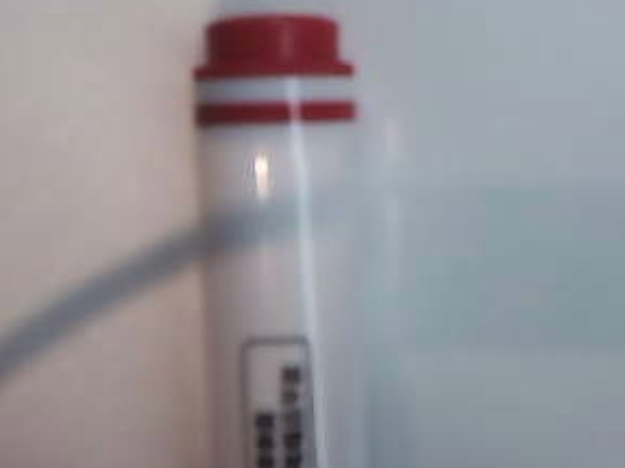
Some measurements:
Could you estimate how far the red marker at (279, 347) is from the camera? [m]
Around 0.089 m.
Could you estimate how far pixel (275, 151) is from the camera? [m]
Around 0.087 m.
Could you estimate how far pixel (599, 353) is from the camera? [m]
Around 0.104 m.
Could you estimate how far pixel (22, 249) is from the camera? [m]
Around 0.108 m.
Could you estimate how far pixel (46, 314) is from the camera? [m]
Around 0.109 m.
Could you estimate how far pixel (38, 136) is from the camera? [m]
Around 0.106 m.
